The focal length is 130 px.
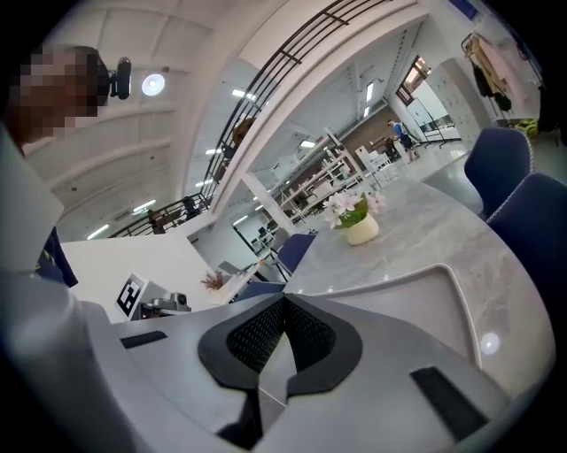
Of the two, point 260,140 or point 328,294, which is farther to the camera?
point 260,140

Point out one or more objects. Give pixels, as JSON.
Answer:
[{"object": "tray", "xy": [426, 301]}]

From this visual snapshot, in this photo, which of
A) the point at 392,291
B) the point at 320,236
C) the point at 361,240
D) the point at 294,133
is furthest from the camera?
the point at 294,133

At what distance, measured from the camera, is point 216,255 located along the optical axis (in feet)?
14.683

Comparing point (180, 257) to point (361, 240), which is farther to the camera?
point (180, 257)

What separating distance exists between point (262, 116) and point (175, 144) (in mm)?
3572

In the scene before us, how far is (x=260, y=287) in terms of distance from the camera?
0.650 metres

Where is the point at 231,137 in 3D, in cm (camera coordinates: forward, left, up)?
(308.9, 146.1, 254.2)

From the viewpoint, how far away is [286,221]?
3255 millimetres

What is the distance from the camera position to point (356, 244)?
0.466 m

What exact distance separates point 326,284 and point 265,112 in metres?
2.908

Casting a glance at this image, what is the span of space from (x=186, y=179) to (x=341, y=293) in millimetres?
5814

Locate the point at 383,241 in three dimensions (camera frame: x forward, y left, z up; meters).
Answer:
(0.371, -0.311, -0.036)

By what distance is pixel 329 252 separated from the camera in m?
0.577

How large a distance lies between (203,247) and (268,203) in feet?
9.980

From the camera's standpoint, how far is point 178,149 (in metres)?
3.445

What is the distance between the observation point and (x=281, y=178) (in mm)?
2767

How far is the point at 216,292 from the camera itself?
3.613 ft
